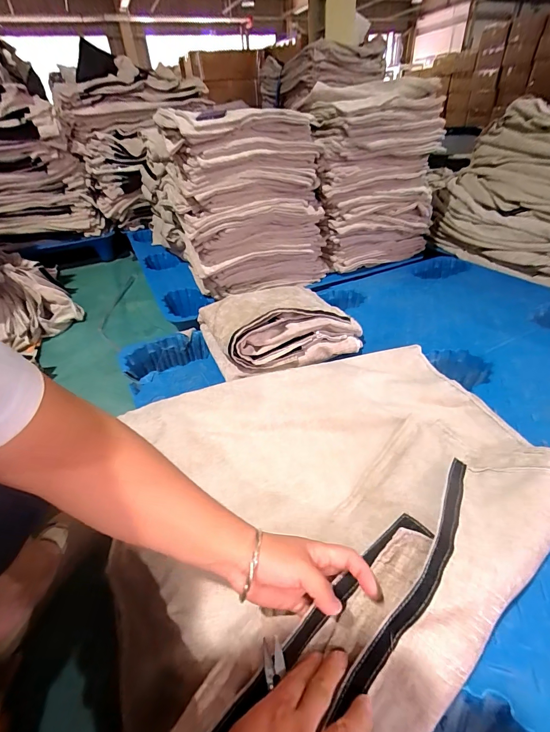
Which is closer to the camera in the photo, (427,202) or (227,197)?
(227,197)

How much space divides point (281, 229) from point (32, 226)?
4.494 ft

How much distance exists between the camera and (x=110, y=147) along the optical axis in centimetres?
161.9

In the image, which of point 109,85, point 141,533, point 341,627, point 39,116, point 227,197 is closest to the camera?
point 141,533

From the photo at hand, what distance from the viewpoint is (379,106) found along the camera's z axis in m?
0.954

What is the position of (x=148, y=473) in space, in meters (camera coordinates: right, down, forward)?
(-0.120, 0.103, 0.323)

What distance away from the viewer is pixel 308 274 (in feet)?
3.781

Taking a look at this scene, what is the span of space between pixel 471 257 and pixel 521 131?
39.8cm

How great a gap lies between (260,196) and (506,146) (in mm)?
830

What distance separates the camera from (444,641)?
32.5cm

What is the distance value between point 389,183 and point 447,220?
339 millimetres

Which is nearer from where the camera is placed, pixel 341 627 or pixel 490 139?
pixel 341 627

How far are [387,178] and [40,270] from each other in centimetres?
135.8

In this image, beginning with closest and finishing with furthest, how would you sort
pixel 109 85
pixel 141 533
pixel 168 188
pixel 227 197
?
pixel 141 533 → pixel 227 197 → pixel 168 188 → pixel 109 85

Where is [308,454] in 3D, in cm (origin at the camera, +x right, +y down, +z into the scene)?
(5.5, 14.7, 55.9)

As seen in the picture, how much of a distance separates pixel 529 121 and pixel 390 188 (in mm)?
465

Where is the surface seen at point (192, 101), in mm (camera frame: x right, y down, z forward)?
(-485, -1551, 1980)

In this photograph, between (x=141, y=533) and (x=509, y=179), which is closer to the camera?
(x=141, y=533)

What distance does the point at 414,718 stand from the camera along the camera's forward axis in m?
0.305

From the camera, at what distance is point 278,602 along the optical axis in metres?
0.353

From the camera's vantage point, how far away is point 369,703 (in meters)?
0.313

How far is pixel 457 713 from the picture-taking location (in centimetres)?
34.4

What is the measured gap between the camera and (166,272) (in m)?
1.351
